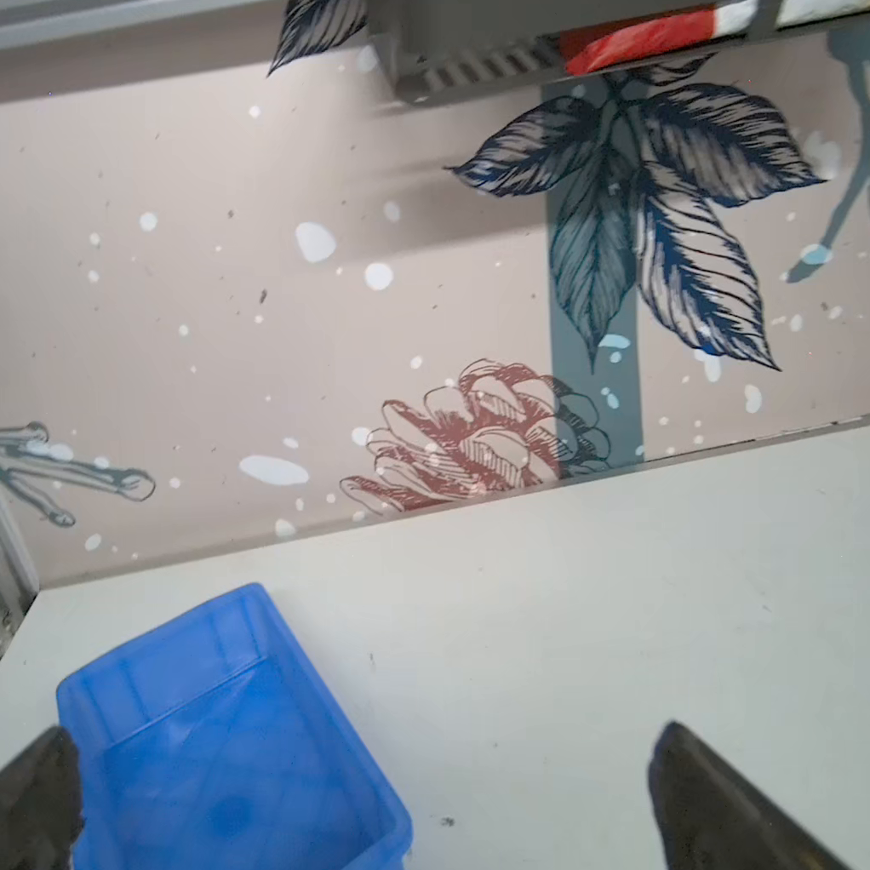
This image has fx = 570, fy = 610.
Which way is the blue bin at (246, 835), left or right of the gripper jaws? Answer: Left.
Please estimate how far the blue bin lies ahead of the gripper tips along its pointing axis. Answer: 12.1 centimetres.
